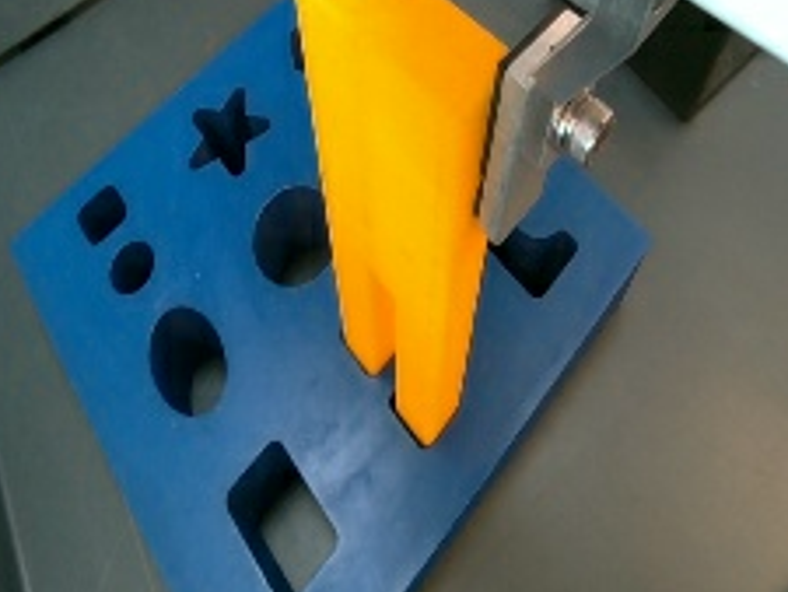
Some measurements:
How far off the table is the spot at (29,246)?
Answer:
5.0 centimeters
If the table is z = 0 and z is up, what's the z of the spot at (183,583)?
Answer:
4.9 centimeters
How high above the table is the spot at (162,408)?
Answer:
4.9 centimeters
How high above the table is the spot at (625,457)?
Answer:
0.0 centimeters
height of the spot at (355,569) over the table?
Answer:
4.9 centimeters
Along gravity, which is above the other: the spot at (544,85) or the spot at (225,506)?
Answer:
The spot at (544,85)
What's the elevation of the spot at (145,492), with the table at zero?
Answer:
4.9 centimeters
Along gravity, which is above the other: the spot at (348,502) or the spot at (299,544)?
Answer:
The spot at (348,502)
